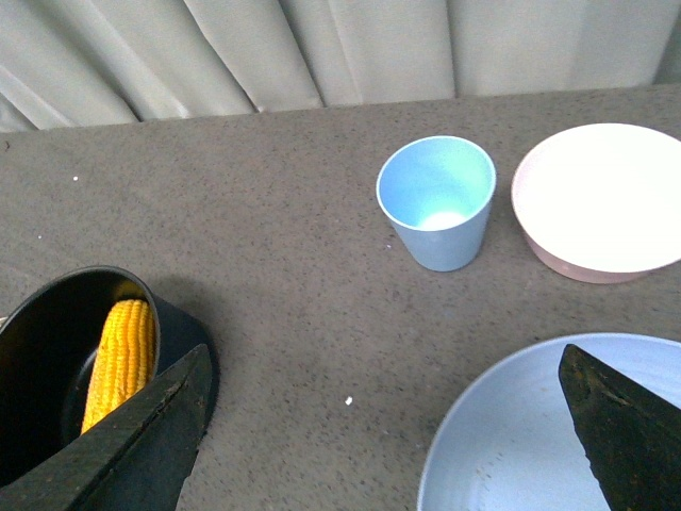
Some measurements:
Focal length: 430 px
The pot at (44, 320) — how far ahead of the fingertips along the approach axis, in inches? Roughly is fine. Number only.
8
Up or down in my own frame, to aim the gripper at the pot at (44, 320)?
down
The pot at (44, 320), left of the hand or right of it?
left
